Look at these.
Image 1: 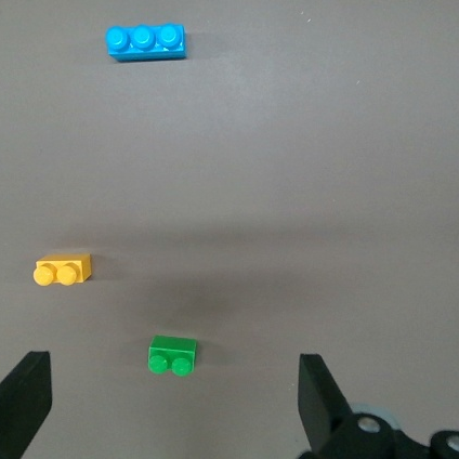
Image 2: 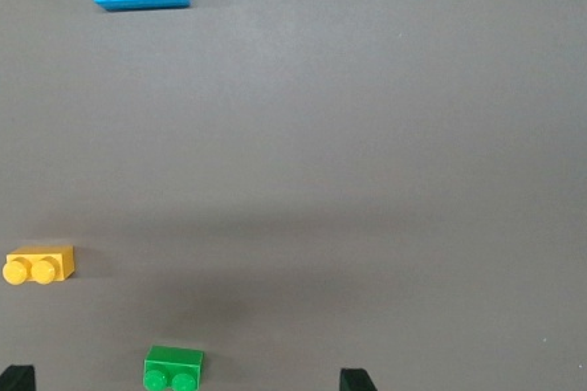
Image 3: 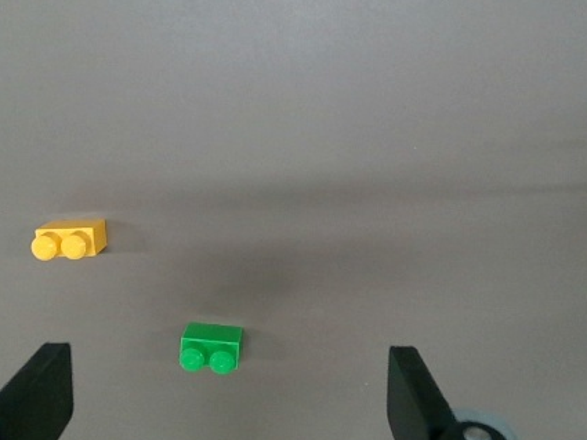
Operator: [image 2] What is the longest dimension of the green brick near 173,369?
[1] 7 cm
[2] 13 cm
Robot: 1
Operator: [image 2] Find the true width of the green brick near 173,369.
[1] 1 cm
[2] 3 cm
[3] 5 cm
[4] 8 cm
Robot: 3
